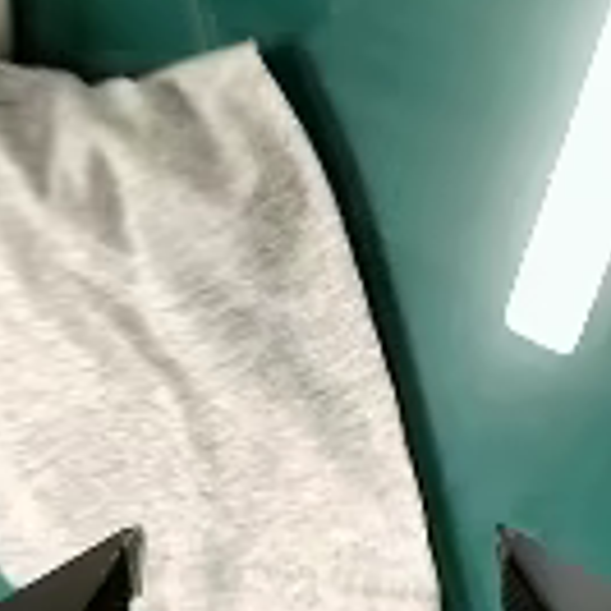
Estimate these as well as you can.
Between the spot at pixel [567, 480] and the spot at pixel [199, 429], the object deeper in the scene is the spot at pixel [199, 429].
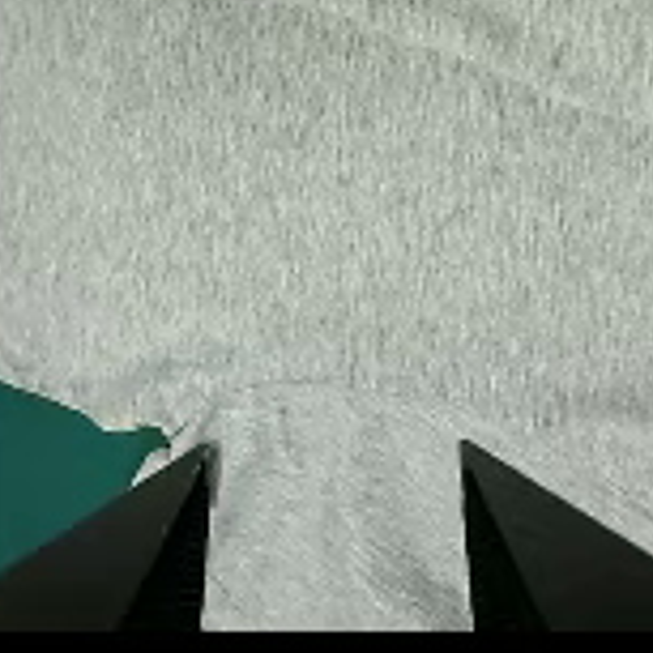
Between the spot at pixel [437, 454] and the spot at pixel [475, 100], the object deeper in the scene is the spot at pixel [437, 454].
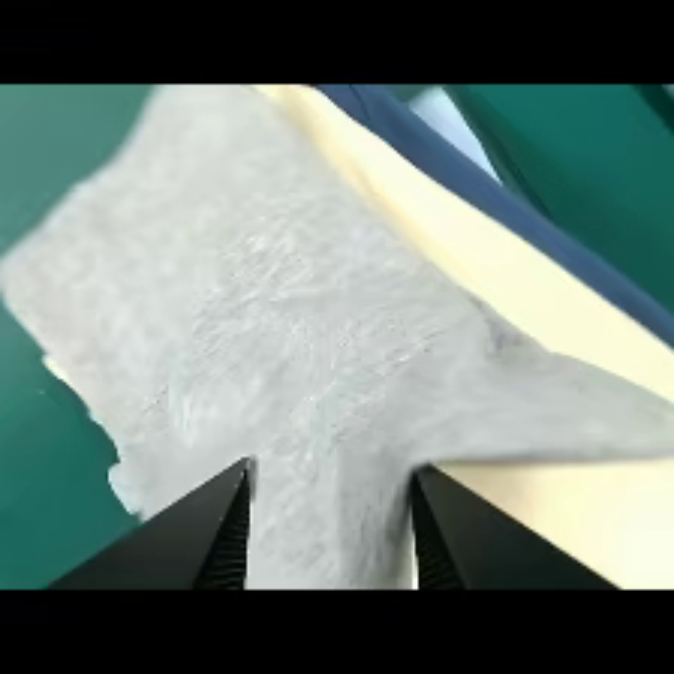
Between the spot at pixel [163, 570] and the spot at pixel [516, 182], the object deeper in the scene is the spot at pixel [516, 182].
